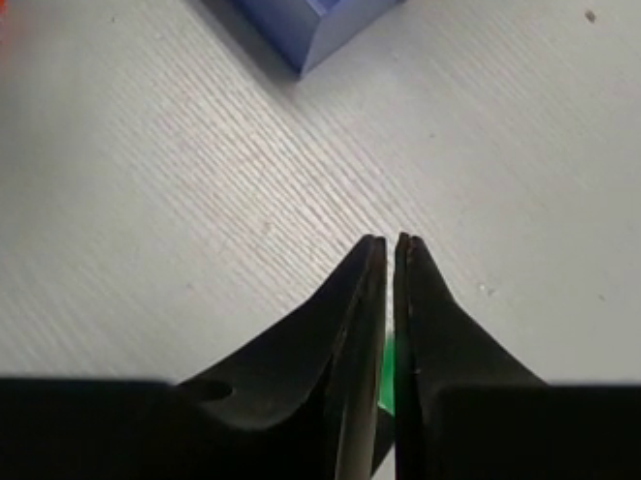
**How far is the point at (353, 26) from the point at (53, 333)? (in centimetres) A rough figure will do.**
18 cm

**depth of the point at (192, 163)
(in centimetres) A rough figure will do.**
34 cm

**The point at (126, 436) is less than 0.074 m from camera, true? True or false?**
True

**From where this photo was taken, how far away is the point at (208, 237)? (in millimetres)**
341 mm

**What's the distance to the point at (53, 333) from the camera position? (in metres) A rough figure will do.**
0.33 m

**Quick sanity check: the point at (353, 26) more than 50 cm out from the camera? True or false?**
False

